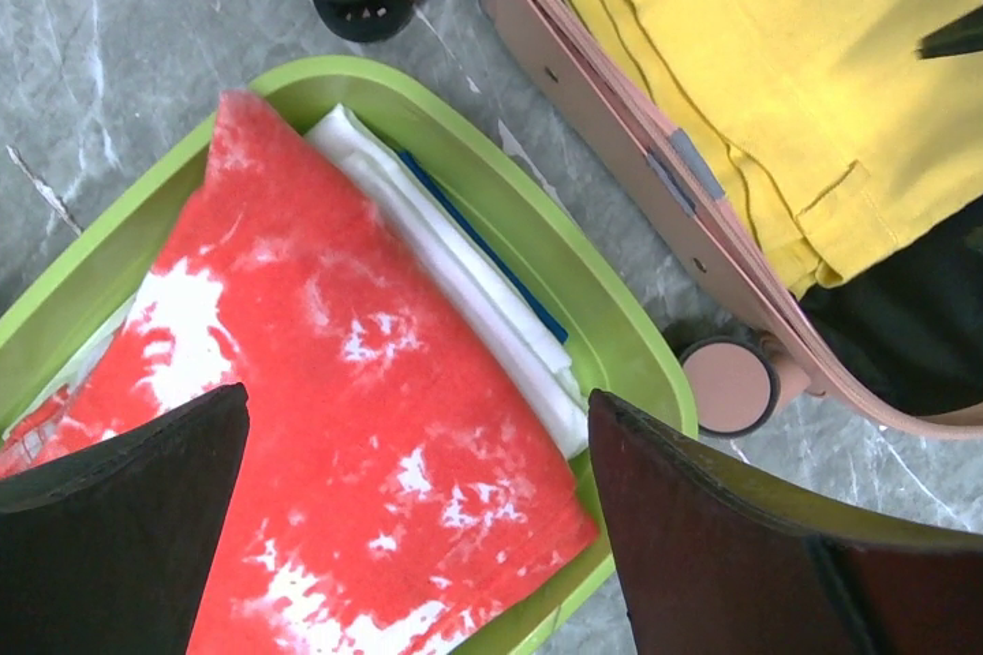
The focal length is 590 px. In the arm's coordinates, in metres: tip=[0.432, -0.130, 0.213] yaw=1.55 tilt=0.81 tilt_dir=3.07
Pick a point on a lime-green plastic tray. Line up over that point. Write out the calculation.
Lime-green plastic tray: pixel (623, 360)
Where the gripper would land: (412, 346)
Gap right in the picture ≈ 0.110 m
Gap up in the picture ≈ -0.010 m
Picture right, in the arm's axes = (cos(yaw), sin(yaw)) = (cos(1.55), sin(1.55)) = (0.021, 1.000)
Picture up, in the arm's axes = (-sin(yaw), cos(yaw)) = (-1.000, 0.021)
Move = gap right × picture right + gap up × picture up = 0.110 × (0.021, 1.000) + (-0.010) × (-1.000, 0.021) = (0.012, 0.110) m
Target = tip + move = (0.432, -0.130) + (0.012, 0.110) = (0.444, -0.020) m
Distance to move = √(0.012² + 0.110²) = 0.111 m
Lined up before moving (within 0.02 m)? 0.111 ≥ 0.02, so no
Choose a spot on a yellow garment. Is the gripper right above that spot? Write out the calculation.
Yellow garment: pixel (856, 137)
Where the gripper would land: (412, 346)
Gap right in the picture ≈ 0.224 m
Gap up in the picture ≈ 0.106 m
Picture right, in the arm's axes = (cos(yaw), sin(yaw)) = (cos(1.55), sin(1.55)) = (0.021, 1.000)
Picture up, in the arm's axes = (-sin(yaw), cos(yaw)) = (-1.000, 0.021)
Move = gap right × picture right + gap up × picture up = 0.224 × (0.021, 1.000) + 0.106 × (-1.000, 0.021) = (-0.101, 0.226) m
Target = tip + move = (0.432, -0.130) + (-0.101, 0.226) = (0.331, 0.096) m
Distance to move = √((-0.101)² + 0.226²) = 0.248 m
Lined up (within 0.02 m)? 0.248 ≥ 0.02, so no
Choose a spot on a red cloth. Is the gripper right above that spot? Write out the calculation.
Red cloth: pixel (406, 517)
Where the gripper would land: (412, 346)
Gap right in the picture ≈ -0.003 m
Gap up in the picture ≈ -0.086 m
Picture right, in the arm's axes = (cos(yaw), sin(yaw)) = (cos(1.55), sin(1.55)) = (0.021, 1.000)
Picture up, in the arm's axes = (-sin(yaw), cos(yaw)) = (-1.000, 0.021)
Move = gap right × picture right + gap up × picture up = -0.003 × (0.021, 1.000) + (-0.086) × (-1.000, 0.021) = (0.086, -0.005) m
Target = tip + move = (0.432, -0.130) + (0.086, -0.005) = (0.518, -0.135) m
Distance to move = √(0.086² + (-0.005)²) = 0.086 m
Lined up (within 0.02 m)? 0.086 ≥ 0.02, so no
